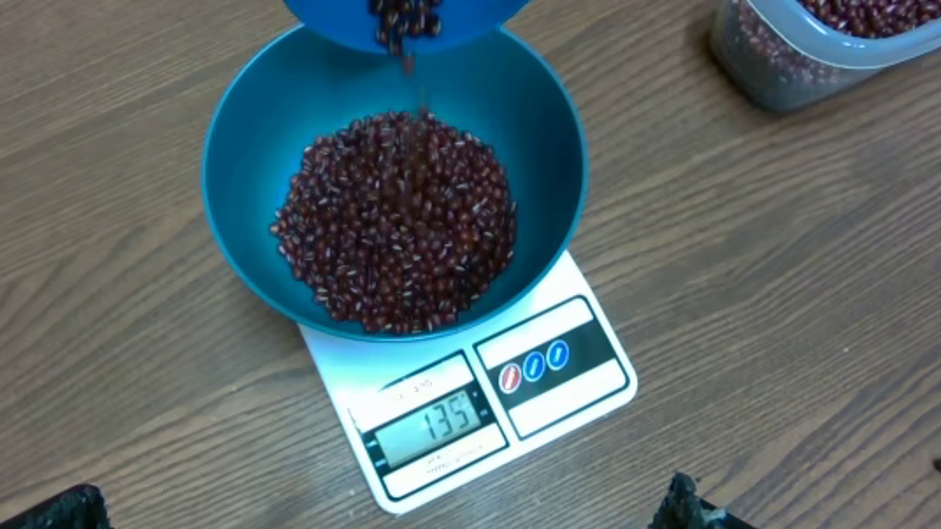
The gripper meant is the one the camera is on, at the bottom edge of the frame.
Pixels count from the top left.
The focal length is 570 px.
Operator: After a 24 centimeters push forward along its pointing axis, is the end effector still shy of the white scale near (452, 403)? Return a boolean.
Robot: false
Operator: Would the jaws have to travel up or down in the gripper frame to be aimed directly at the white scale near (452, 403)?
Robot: down
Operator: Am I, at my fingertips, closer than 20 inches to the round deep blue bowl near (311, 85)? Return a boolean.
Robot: true
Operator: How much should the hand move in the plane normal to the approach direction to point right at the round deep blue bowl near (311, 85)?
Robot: left: 4.0 centimeters and up: 5.1 centimeters
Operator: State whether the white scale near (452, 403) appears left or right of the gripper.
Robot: right
